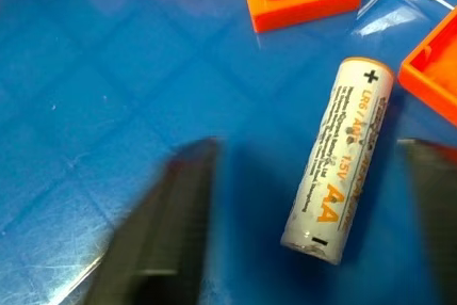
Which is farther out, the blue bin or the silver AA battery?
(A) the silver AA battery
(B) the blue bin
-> B
